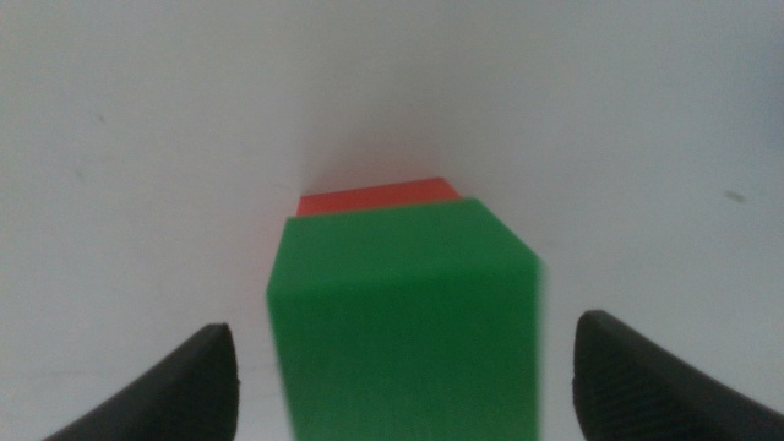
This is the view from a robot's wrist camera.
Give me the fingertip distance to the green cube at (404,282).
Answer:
2 cm.
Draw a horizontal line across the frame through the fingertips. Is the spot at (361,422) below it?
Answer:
Yes.
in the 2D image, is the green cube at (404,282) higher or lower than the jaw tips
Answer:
Higher.
